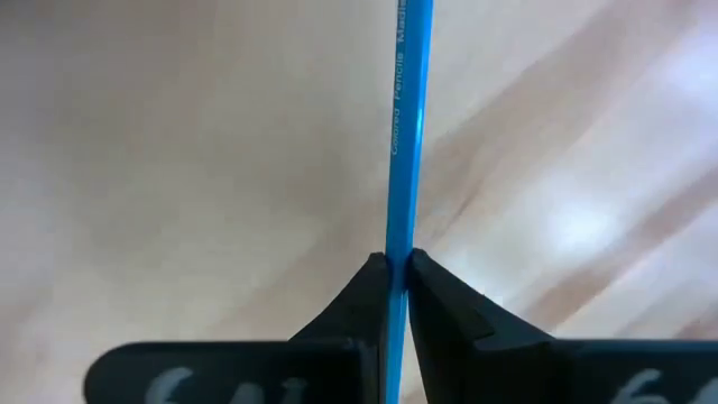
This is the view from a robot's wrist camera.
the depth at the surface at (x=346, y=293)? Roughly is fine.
8 centimeters.

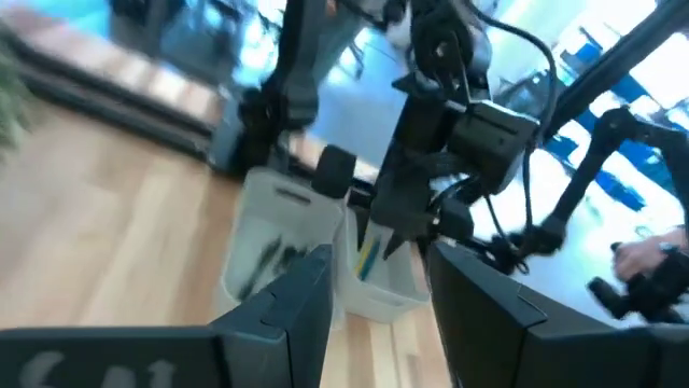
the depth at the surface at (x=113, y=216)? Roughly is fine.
40 centimeters.

